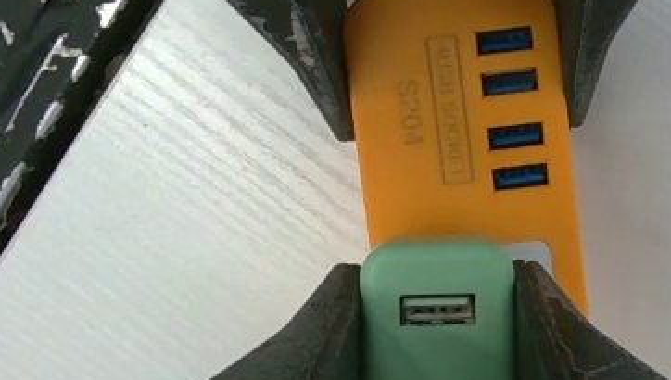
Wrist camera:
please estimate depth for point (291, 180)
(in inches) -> Approximately 8.7 in.
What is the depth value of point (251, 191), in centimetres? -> Roughly 22.2 cm.
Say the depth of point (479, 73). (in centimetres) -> I'd say 17.8 cm.
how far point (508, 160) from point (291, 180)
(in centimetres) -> That's roughly 6.5 cm.
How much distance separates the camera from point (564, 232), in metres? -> Maybe 0.177 m.
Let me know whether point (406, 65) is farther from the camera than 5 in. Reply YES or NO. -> YES.
